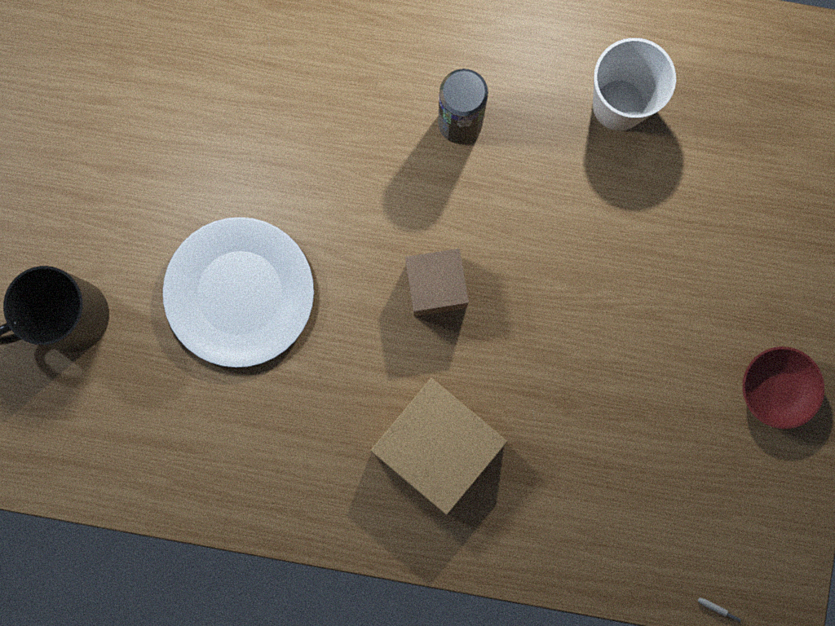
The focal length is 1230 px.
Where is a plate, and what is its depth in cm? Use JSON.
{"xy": [238, 292], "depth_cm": 143.8}
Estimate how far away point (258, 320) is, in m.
1.43
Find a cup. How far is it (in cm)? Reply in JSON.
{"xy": [631, 83], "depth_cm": 146.0}
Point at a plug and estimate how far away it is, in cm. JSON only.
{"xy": [717, 609], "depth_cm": 139.5}
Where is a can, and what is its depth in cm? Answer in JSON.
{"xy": [461, 105], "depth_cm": 132.6}
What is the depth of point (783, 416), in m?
1.42
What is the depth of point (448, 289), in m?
1.38
